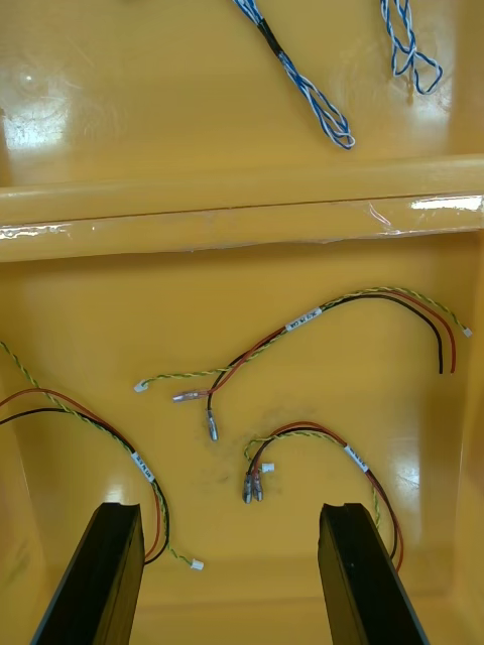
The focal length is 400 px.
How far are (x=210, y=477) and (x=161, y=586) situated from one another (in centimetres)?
10.2

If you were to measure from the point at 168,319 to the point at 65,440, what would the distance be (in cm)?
11.0

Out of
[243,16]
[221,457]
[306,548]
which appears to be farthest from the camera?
[306,548]

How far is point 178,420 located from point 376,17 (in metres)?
0.254

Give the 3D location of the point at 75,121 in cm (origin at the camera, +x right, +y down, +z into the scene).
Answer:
(-8.7, -11.0, 21.6)

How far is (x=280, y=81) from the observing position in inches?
8.30

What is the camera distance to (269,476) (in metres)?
0.271

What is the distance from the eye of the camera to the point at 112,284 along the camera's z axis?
238mm

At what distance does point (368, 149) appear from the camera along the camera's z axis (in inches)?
8.66

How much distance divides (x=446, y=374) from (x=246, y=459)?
0.464 feet

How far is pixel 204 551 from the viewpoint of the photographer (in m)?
0.287

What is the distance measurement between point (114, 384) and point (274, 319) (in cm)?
10.9

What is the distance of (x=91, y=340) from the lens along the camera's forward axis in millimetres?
246

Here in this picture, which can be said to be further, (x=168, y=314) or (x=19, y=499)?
(x=19, y=499)

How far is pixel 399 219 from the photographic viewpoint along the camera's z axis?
16.8cm

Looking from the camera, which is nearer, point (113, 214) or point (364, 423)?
point (113, 214)

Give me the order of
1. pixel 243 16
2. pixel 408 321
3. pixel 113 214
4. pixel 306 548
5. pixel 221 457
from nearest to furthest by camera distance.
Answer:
pixel 113 214 < pixel 243 16 < pixel 408 321 < pixel 221 457 < pixel 306 548

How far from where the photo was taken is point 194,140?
8.60 inches

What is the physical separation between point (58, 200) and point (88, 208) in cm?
1.3

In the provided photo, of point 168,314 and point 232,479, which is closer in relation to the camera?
point 168,314

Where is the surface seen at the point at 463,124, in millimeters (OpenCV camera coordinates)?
(127, -109, 217)

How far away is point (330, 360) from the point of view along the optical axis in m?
0.251

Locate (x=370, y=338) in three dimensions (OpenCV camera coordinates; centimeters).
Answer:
(8.5, 1.0, 24.8)
